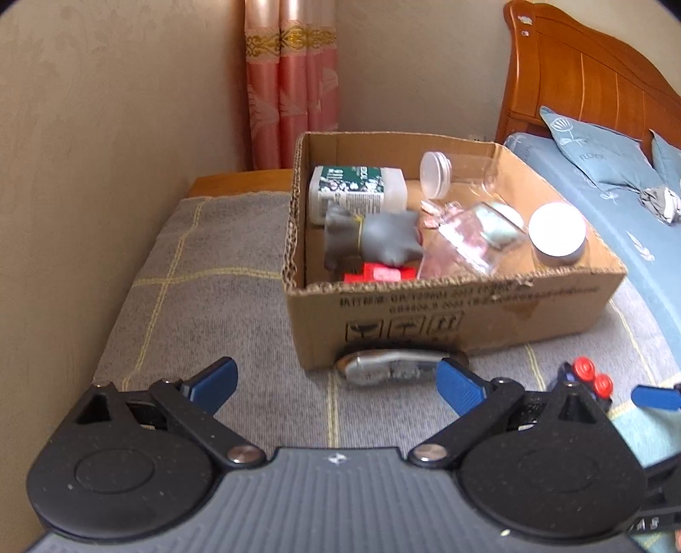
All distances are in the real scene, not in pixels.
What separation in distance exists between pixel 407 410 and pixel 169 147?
0.39 meters

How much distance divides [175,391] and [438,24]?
1.40 metres

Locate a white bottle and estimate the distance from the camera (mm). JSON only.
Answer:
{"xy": [357, 191], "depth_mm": 252}

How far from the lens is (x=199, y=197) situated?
36.0cm

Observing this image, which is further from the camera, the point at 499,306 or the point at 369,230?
the point at 369,230

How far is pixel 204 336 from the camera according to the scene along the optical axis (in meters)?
0.21

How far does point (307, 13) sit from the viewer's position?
1.555 ft

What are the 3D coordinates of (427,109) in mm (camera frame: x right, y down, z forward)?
(382, -745, 1156)

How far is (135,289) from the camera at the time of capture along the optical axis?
0.817 feet

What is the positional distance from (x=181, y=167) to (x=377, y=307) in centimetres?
35.6

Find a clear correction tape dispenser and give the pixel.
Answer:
(395, 365)

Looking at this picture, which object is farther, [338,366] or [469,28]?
[469,28]

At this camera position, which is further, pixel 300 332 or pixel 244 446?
pixel 300 332

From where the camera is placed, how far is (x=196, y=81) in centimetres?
36.9

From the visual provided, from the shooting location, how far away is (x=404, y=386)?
19.5 centimetres

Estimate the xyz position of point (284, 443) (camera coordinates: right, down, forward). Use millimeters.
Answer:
(-31, 93, 168)

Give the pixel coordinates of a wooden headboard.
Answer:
(578, 81)

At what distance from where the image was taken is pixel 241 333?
0.22 m

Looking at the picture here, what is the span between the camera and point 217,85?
45.3 cm

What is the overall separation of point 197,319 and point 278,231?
118 mm

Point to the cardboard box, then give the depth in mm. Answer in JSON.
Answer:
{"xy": [468, 311], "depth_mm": 169}
